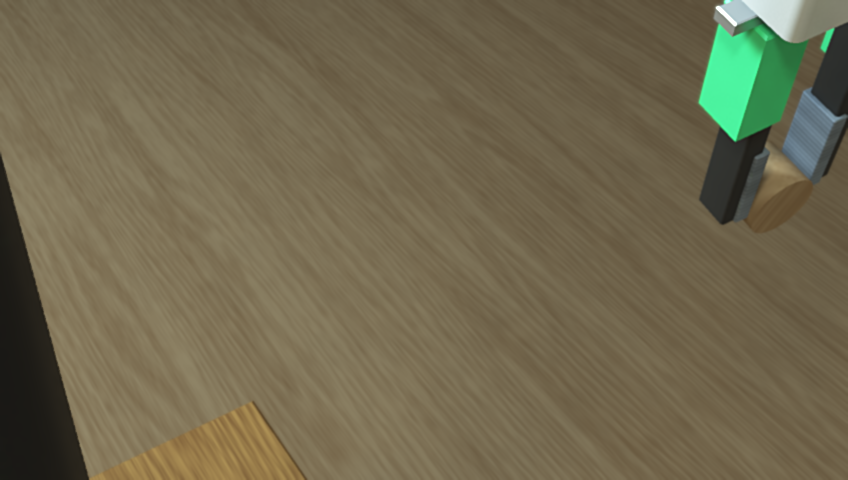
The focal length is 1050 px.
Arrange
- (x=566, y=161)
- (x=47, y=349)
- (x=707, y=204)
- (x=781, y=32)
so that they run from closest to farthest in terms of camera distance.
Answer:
(x=47, y=349)
(x=781, y=32)
(x=707, y=204)
(x=566, y=161)

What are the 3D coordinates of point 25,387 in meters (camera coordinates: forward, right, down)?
(0.176, -0.067, 0.025)

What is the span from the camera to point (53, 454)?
0.624 feet

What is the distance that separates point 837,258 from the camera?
1.868 m

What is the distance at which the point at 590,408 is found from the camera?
1610 millimetres

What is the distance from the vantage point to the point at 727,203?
44.1cm

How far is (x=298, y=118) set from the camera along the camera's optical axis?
2.160 meters

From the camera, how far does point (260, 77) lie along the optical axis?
89.37 inches

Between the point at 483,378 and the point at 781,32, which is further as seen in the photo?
the point at 483,378

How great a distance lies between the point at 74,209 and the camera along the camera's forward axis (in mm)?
1939

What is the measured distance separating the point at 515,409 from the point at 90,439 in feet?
2.091

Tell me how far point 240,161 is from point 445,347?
622 mm

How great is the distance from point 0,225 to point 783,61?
0.950 feet

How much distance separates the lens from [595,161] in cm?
206.7

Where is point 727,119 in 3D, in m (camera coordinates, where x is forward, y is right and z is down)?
(0.394, 0.114, -0.045)

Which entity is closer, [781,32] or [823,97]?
[781,32]

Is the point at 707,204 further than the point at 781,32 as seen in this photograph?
Yes

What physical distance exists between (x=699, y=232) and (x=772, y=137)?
0.358m

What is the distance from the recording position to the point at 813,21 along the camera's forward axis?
0.337 metres

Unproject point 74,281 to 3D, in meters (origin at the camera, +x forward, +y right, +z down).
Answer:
(1.800, -0.599, 0.071)

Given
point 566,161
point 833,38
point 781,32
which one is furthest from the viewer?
point 566,161

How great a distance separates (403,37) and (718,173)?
2.016m

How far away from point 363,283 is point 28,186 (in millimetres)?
692
